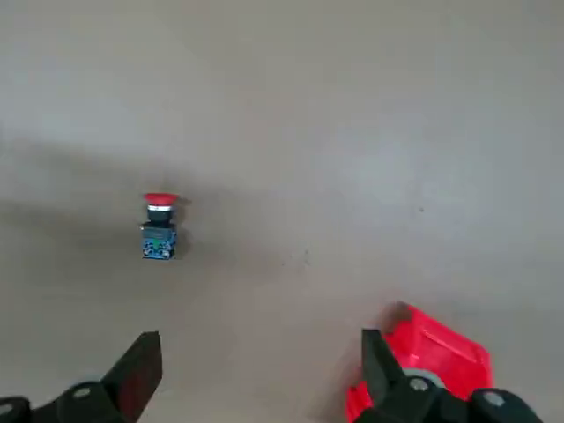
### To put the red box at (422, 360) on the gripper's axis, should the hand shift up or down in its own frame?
Move the gripper down.

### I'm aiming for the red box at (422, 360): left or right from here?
Right!

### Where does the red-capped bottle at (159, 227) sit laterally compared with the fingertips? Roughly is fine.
Maybe 14 centimeters left.

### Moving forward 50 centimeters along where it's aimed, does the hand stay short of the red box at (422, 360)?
no

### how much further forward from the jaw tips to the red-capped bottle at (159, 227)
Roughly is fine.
Approximately 25 centimeters.

